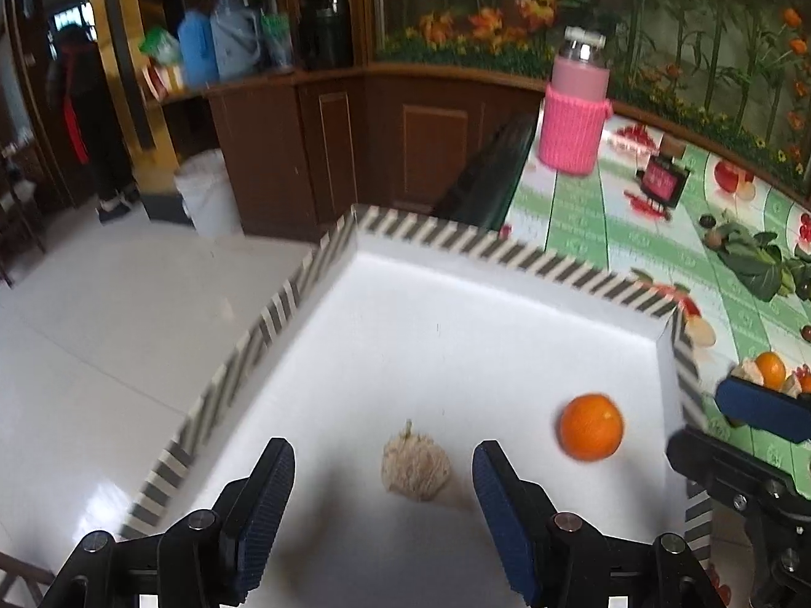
**If you cut out the orange at pixel (591, 427) and the rough tan fruit at pixel (416, 468) and pasted them in a row keeping their left-to-right order, which would be leftmost, the orange at pixel (591, 427) or the rough tan fruit at pixel (416, 468)?**
the rough tan fruit

**To slip past the orange at pixel (591, 427) without contact, should the gripper travel along the right or left part of the frame?**
left

